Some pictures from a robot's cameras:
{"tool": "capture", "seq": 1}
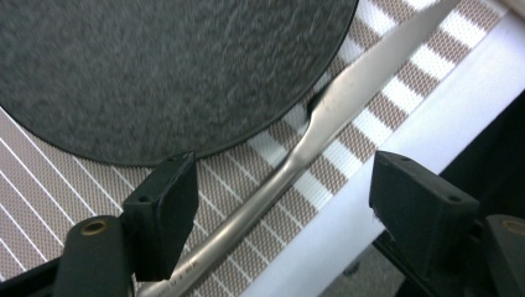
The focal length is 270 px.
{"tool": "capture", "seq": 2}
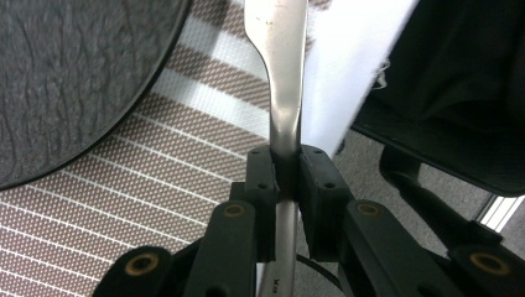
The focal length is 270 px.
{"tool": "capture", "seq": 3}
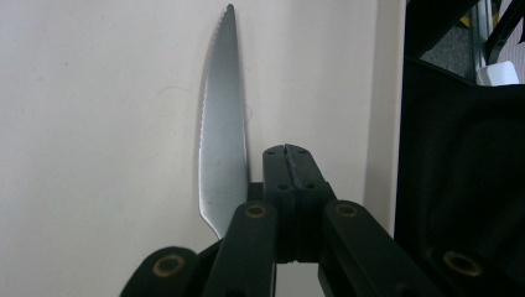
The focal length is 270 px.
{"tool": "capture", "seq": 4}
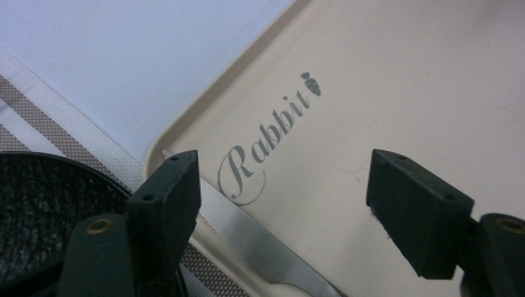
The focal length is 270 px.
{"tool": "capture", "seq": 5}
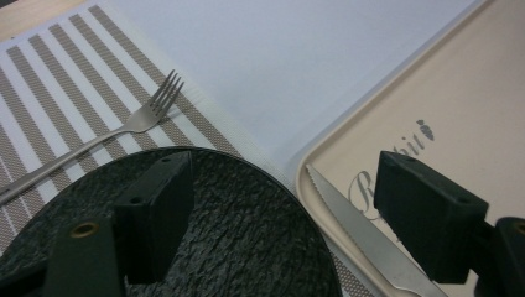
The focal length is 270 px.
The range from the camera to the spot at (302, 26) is 11.3 inches.
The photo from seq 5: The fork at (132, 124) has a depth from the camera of 9.2 inches.
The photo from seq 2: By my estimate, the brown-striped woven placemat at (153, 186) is 5.0 inches from the camera.
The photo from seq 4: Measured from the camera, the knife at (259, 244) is 6.1 inches away.
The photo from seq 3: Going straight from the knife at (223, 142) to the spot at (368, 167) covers 2.7 inches.
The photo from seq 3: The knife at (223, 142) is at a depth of 4.8 inches.
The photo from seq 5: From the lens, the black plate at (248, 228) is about 7.1 inches away.
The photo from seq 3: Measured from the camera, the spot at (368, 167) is 5.1 inches away.
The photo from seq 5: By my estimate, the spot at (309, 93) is 9.8 inches from the camera.
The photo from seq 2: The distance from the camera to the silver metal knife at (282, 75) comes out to 3.4 inches.
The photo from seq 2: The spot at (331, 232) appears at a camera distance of 3.1 inches.
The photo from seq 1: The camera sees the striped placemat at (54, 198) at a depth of 6.2 inches.
